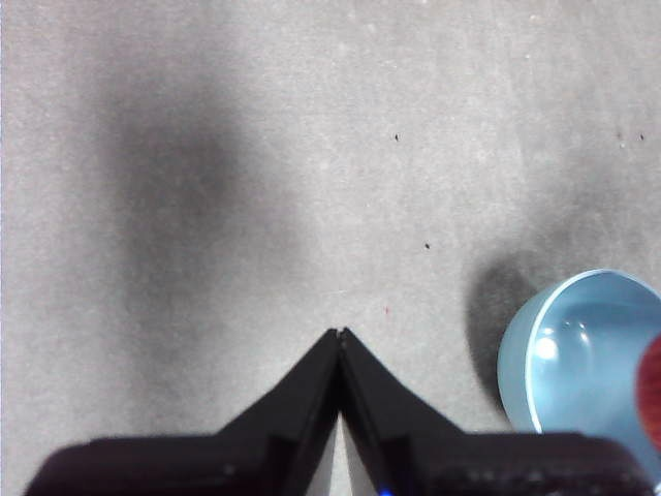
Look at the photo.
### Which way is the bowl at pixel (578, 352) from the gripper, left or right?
right

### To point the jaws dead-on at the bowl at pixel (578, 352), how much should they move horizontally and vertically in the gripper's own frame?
Go 158mm right and 103mm down.

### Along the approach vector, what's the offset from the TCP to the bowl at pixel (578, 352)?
Something like 163mm.

